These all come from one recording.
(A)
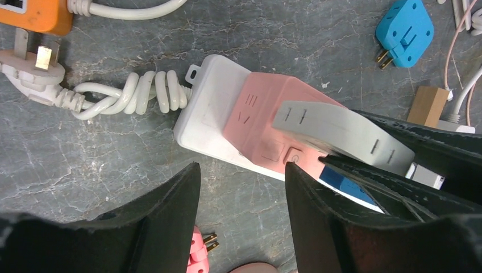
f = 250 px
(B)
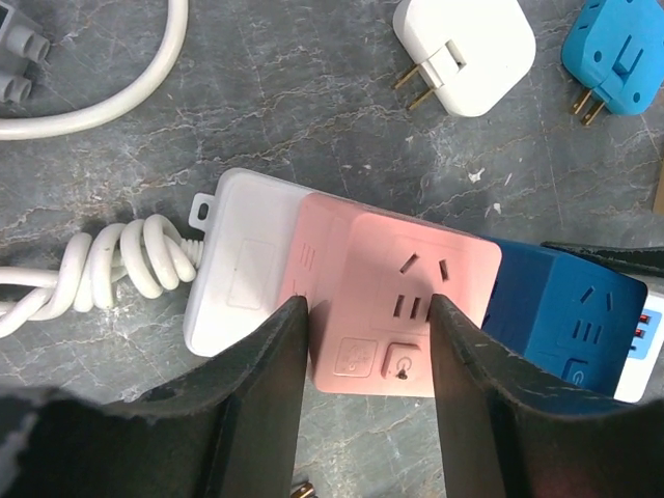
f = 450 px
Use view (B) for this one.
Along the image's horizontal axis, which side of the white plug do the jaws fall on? left
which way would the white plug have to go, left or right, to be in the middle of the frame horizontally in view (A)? right
